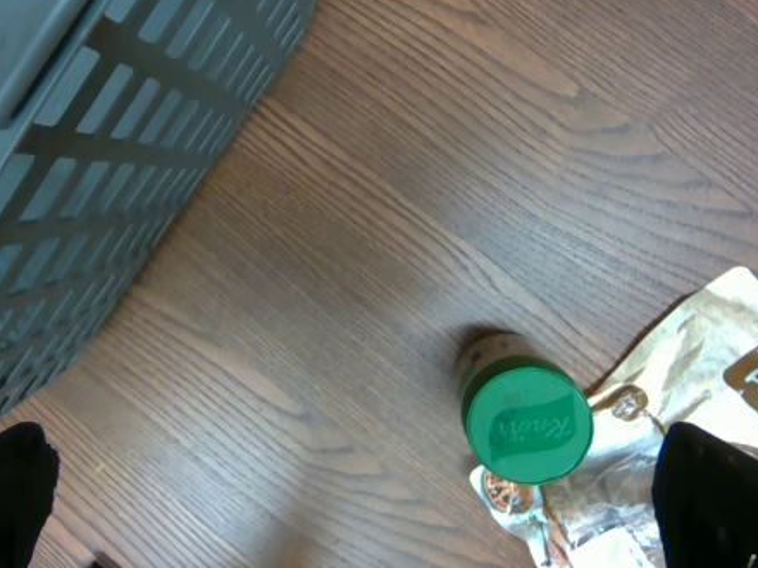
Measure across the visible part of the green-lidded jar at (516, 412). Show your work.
True size ≈ 6.4 cm
Opposite edges: (475, 454), (559, 370)
Size in pixels = √((559 - 475)² + (454 - 370)²) = 119 px
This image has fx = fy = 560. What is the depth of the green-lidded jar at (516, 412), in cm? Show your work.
Depth = focal length × true size / size in pixels = 560 × 6.4 / 119 = 30.1 cm
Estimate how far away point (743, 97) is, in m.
0.347
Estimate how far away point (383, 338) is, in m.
0.392
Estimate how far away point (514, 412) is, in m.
0.301
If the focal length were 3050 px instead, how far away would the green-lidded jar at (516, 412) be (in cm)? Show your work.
Depth = focal length × true size / size in pixels = 3050 × 6.4 / 119 = 164.0 cm
